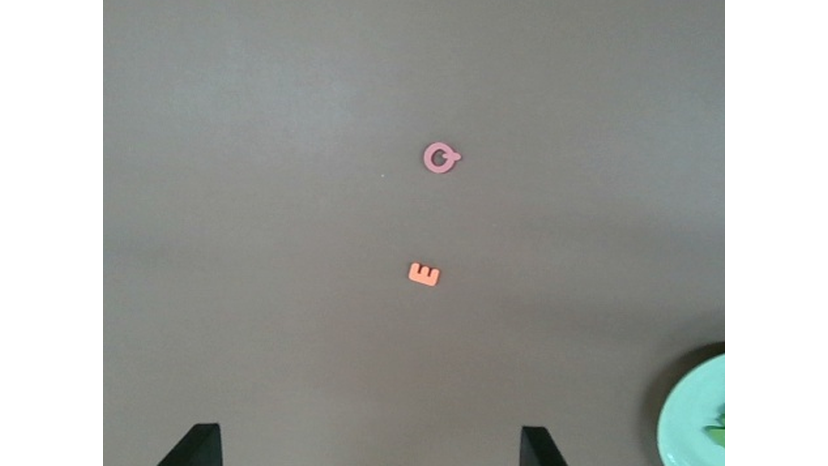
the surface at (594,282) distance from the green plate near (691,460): 244 millimeters.
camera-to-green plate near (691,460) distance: 581 millimeters.
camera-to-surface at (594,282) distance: 570 millimeters.
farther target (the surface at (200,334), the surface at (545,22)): The surface at (200,334).
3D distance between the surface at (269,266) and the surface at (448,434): 301 millimeters.
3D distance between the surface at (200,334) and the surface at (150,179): 200 millimeters.
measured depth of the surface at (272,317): 615 millimeters.
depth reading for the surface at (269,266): 605 millimeters.
